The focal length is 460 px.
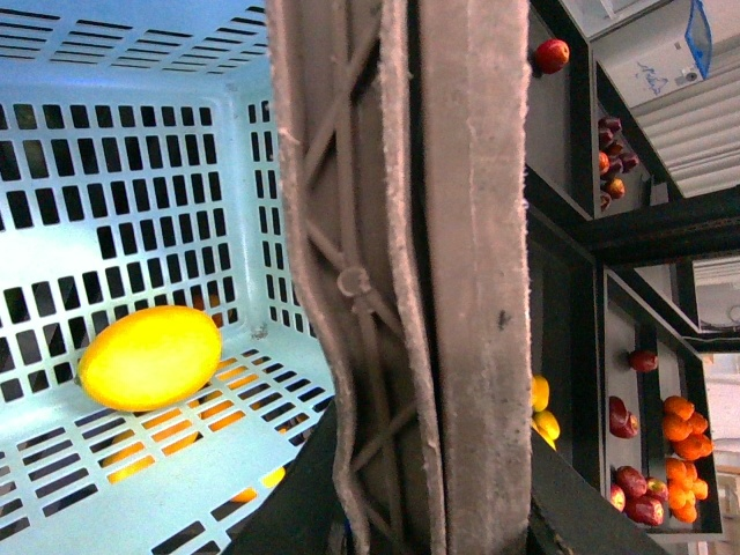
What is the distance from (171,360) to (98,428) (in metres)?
0.061

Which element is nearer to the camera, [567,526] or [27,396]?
[567,526]

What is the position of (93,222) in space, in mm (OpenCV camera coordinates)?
(-174, -39, 288)

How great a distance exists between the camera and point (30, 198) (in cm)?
26.1

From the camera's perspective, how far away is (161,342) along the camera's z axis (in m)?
0.292

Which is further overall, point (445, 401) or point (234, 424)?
point (234, 424)

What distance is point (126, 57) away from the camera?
254 millimetres

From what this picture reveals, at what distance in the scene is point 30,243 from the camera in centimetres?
26.8

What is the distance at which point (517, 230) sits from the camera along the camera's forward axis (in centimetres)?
7.1

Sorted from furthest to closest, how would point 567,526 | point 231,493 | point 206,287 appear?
point 206,287 > point 231,493 > point 567,526

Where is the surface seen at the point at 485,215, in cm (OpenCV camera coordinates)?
(1.8, -1.0, 7.0)

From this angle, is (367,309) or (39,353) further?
(39,353)

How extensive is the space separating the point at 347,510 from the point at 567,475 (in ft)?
0.118

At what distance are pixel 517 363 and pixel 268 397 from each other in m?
0.266

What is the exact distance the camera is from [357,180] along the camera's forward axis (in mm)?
74

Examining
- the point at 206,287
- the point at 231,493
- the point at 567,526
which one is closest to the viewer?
the point at 567,526

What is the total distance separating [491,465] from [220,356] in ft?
1.030

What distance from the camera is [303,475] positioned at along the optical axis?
0.075 meters

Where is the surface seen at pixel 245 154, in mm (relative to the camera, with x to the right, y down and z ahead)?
(-91, -96, 339)

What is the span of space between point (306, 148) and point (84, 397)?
0.303 m

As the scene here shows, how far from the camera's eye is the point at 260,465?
10.24 inches

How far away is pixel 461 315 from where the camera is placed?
0.234ft
